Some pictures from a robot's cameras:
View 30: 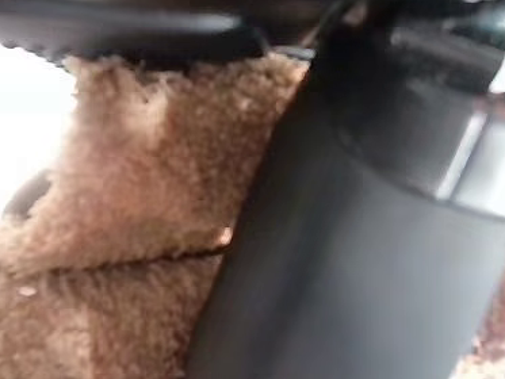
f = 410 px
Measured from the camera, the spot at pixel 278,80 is 7.2 cm away.
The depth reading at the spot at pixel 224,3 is 5.8 cm.
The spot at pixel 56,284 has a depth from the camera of 7.2 cm.
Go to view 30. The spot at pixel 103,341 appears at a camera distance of 7.1 cm.
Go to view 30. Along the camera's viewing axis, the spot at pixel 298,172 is 6.2 cm out.
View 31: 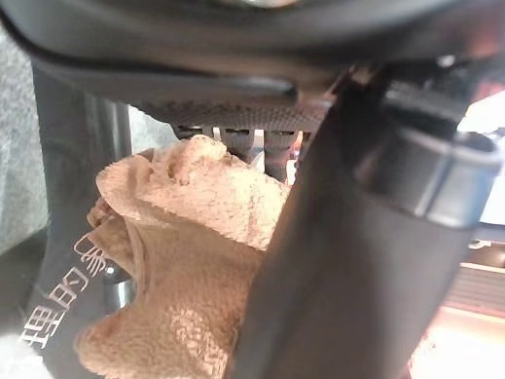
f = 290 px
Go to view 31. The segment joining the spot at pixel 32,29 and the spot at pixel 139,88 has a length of 1.9 cm.
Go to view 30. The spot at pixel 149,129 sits 7.0 cm from the camera.
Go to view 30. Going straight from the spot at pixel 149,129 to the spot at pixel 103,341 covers 3.9 cm.
